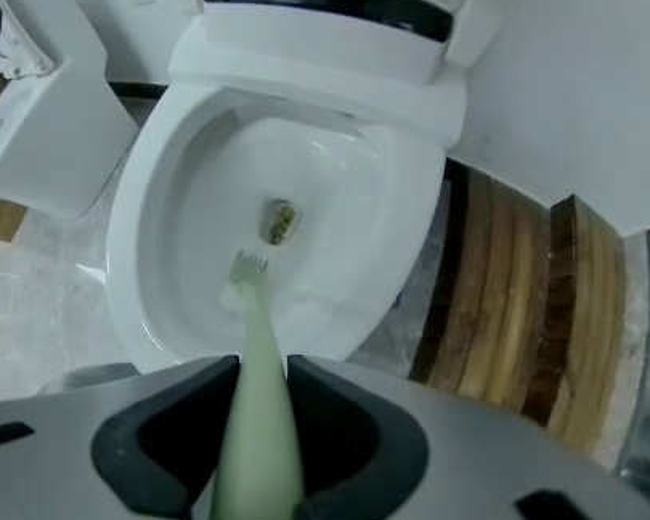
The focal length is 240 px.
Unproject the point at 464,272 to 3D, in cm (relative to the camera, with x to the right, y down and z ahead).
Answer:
(36.2, 3.4, 61.9)

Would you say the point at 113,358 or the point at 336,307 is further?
the point at 113,358

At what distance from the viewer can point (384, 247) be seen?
0.27 m

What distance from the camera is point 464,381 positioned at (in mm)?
575

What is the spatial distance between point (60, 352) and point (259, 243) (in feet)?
2.74

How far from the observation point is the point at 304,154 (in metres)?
0.42

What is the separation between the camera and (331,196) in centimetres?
43.0

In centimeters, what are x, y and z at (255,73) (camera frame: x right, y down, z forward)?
(-7.7, -24.2, 25.2)

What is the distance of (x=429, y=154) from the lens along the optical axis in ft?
0.97

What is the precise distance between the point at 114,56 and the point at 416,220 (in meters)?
1.08

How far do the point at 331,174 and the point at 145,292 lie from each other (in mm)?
350

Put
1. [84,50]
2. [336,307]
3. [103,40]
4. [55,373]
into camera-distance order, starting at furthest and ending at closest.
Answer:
[55,373], [103,40], [84,50], [336,307]

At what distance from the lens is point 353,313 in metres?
0.25

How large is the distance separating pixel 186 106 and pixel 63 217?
767mm

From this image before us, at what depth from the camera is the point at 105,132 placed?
1.699ft

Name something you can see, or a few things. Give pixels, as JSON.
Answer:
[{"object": "brush handle", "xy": [260, 446]}]

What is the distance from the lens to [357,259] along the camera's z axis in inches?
10.69

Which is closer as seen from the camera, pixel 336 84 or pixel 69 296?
pixel 336 84
